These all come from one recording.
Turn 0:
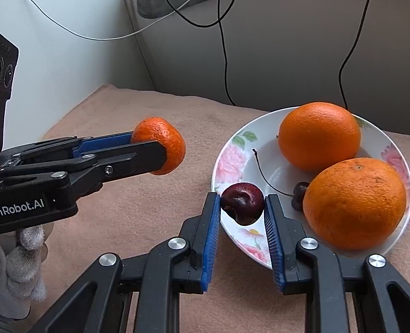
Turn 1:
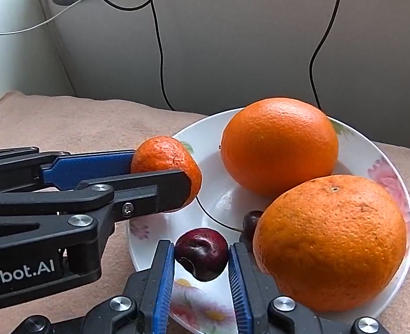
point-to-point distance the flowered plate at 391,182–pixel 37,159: 21 centimeters
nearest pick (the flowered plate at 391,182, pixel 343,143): The flowered plate at 391,182
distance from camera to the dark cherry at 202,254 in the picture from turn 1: 11 centimeters
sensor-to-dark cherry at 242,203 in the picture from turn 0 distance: 11 centimeters
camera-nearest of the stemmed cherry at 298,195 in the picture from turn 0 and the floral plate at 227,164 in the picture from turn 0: The stemmed cherry
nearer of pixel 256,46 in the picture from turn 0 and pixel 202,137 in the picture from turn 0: Pixel 202,137 in the picture from turn 0
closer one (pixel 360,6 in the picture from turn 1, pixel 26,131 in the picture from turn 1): Pixel 360,6 in the picture from turn 1
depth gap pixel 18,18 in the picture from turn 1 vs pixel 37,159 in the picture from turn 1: 26 centimeters
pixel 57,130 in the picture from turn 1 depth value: 30 centimeters
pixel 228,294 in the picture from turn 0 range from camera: 16 centimeters
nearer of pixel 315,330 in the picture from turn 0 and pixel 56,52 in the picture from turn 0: Pixel 315,330 in the picture from turn 0
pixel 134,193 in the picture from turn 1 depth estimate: 11 centimeters
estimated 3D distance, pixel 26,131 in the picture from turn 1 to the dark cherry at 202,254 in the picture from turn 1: 31 centimeters
